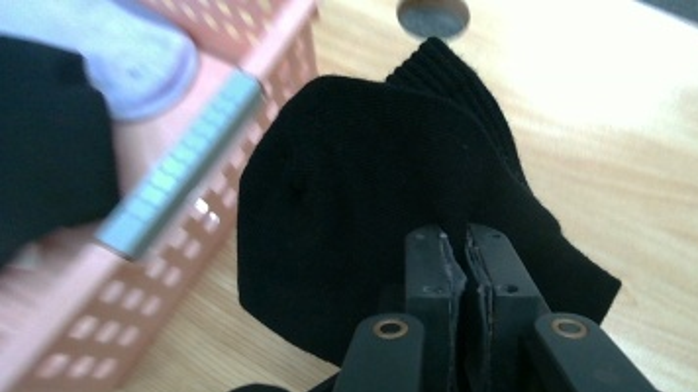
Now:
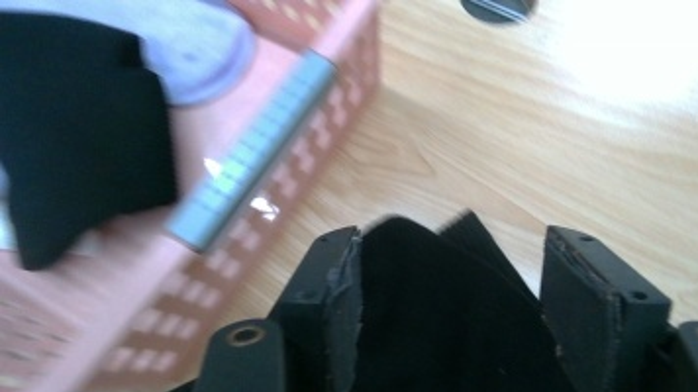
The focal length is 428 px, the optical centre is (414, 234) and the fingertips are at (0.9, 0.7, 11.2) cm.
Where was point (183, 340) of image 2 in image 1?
[123, 347]
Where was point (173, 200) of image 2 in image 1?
[109, 212]
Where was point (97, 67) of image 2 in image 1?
[34, 84]
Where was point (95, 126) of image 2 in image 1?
[32, 141]
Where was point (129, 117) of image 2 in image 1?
[68, 133]
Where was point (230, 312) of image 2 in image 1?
[174, 319]
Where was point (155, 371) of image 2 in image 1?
[94, 378]
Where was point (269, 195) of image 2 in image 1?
[207, 205]
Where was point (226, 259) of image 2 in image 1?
[165, 267]
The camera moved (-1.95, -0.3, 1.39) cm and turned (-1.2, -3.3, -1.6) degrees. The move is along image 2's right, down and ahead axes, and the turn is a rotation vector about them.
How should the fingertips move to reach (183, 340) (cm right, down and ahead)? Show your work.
In image 1: (123, 347)
Lens distortion: small
Corrected for the turn = (123, 347) rotated by (1.2, 3.3, 1.6) degrees = (156, 326)
Parallax in x = 156 − 183 = -27 px
Pixels from centre = 156 − 414 = -258 px
Depth = (focal length × move right − pixels from centre × move ahead) / parallax = (428 × (-1.95) − (-258) × 1.39) / (-27) = (-834.6 − (-358.62)) / (-27) = -475.98 / (-27) = 17.6 cm
Right of the camera = (x − centre x) × depth / focal length = (183 − 414) × 17.6 / 428 = -9.5 cm
Down from the camera = (y − centre y) × depth / focal length = (340 − 234) × 17.6 / 428 = 4.4 cm
From the fingertips = (right, down, depth) − fingertips = (-9.5, 4.4, 17.6) − (0.9, 0.7, 11.2) = (-10.4, 3.7, 6.4) cm
Between the fingers? no
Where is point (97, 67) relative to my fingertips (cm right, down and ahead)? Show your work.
In image 1: (34, 84)
Lens distortion: small, but the parallax is too slight for a reliable depth
Estimated depth ≈ 21.2 cm
Right of the camera ≈ -15.9 cm
Down from the camera ≈ -8.4 cm
From the fingertips = (right, down, depth) − fingertips = (-15.9, -8.4, 21.2) − (0.9, 0.7, 11.2) = (-16.8, -9.1, 10.0) cm
Between the fingers? no
